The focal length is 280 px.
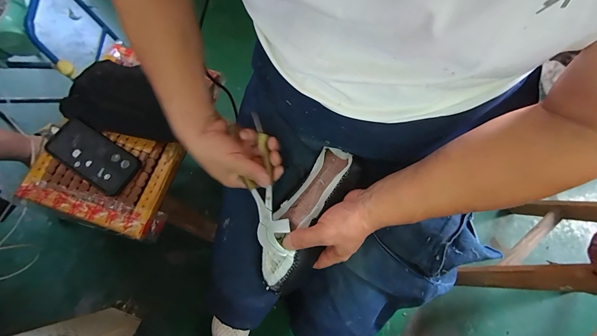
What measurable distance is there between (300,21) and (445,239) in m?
0.319

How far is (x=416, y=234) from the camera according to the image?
14.92 inches

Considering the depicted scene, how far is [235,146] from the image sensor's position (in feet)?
1.204

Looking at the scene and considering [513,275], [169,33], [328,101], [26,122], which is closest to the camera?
[328,101]

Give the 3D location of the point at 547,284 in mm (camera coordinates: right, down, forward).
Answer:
(534, 249, 597)

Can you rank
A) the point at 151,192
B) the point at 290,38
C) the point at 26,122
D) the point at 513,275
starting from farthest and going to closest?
the point at 26,122 > the point at 513,275 > the point at 151,192 > the point at 290,38

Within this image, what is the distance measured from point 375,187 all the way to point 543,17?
22.6 cm

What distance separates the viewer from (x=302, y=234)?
0.351 m

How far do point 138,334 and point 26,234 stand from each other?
19.31 inches

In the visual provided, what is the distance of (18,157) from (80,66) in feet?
2.138

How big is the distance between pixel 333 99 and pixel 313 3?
94 millimetres

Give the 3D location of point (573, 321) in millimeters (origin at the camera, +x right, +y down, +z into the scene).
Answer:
(905, 504, 917)

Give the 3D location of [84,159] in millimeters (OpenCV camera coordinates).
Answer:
(-385, -15, 502)

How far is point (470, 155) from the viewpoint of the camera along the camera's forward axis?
0.293 metres

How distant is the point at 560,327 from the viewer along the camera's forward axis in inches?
36.04

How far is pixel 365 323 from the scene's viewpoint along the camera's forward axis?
0.439m

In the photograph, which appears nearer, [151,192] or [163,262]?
[151,192]

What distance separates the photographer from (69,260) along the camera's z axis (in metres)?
0.935

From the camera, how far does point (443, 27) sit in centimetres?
18.6

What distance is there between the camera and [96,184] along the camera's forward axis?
48.7 cm

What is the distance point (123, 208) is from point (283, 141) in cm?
31.9

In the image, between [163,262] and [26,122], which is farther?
[26,122]

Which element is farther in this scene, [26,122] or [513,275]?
[26,122]
